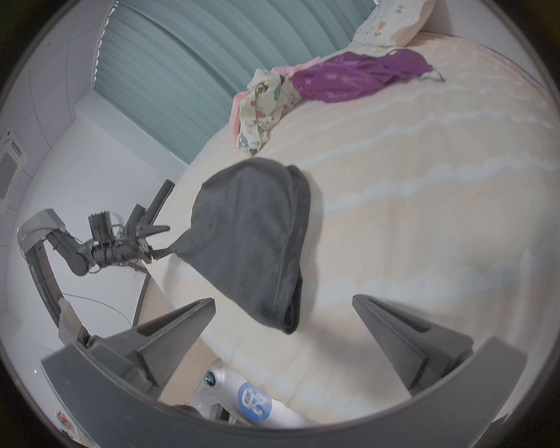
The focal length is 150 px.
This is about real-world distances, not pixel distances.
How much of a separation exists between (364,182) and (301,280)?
10.4 cm

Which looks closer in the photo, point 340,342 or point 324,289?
point 340,342

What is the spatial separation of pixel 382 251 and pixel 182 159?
3213 mm

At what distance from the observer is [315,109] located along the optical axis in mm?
269

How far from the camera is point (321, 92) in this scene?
25.0cm

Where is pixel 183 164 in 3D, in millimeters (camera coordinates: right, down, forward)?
(-1792, -1119, 2430)

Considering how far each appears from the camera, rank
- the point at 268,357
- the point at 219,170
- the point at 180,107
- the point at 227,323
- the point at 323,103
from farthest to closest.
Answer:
the point at 180,107, the point at 219,170, the point at 323,103, the point at 227,323, the point at 268,357

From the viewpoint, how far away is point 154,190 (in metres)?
2.096

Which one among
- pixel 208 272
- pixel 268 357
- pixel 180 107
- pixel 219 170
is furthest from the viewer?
pixel 180 107

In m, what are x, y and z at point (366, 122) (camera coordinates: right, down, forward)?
(0.115, -0.135, 0.158)

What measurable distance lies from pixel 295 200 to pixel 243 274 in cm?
8.5

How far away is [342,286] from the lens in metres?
0.098

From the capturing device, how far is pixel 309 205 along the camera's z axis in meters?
0.140

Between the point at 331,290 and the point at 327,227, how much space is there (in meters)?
0.053

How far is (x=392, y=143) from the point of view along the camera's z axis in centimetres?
12.2

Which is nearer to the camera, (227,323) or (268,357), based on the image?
(268,357)

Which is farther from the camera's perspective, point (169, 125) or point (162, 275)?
point (169, 125)

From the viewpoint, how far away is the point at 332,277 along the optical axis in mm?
106

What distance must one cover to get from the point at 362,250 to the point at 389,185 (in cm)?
6.1

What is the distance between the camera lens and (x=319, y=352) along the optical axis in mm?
83

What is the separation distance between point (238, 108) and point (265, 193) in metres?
0.355

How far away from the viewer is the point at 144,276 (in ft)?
6.915

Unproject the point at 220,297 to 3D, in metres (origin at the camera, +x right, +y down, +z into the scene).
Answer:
(-0.073, 0.089, 0.168)
